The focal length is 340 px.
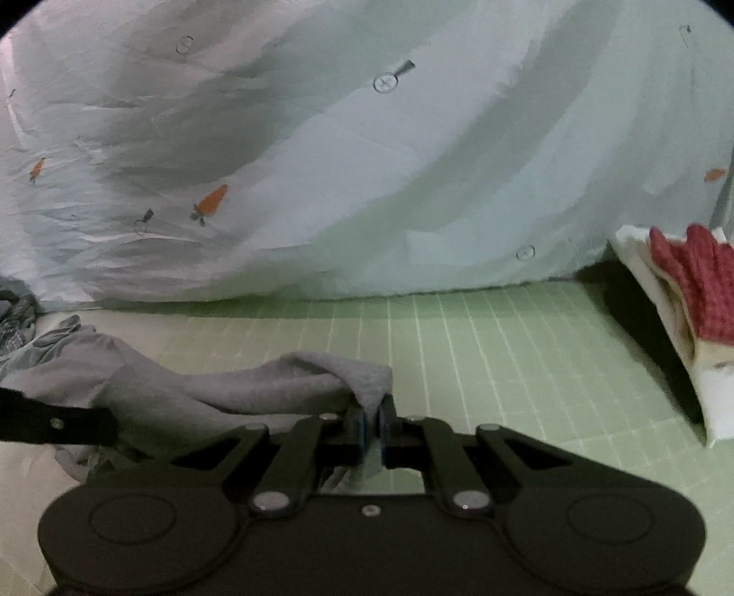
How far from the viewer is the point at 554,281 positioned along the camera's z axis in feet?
1.716

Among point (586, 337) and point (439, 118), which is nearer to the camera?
point (439, 118)

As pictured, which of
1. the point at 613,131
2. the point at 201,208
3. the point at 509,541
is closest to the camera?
the point at 509,541

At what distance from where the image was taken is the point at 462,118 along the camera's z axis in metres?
0.296

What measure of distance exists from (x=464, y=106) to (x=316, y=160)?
0.559 ft

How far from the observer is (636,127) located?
28.6 cm

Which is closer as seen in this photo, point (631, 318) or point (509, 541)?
point (509, 541)

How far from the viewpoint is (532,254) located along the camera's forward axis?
1.318 ft

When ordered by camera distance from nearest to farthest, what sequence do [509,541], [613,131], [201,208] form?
[509,541] → [613,131] → [201,208]

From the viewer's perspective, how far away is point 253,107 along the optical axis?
1.045 feet

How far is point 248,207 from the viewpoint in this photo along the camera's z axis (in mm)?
382

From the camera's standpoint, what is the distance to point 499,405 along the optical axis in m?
0.314

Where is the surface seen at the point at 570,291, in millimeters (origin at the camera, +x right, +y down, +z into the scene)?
(320, -44, 493)

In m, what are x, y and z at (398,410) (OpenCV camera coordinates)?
(0.022, 0.088, 0.316)

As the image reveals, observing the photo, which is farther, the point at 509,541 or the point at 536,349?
the point at 536,349

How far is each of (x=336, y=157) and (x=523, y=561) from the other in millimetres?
375

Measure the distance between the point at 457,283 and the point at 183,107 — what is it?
1.410 feet

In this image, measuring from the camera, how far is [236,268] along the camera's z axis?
0.417 m

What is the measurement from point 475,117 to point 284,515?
1.182ft

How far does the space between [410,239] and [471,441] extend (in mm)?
338

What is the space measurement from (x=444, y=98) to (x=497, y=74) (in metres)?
0.063

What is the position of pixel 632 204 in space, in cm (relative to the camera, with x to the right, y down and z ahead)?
(37.5, -16.6, 37.3)

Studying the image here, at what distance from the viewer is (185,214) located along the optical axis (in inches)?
15.41
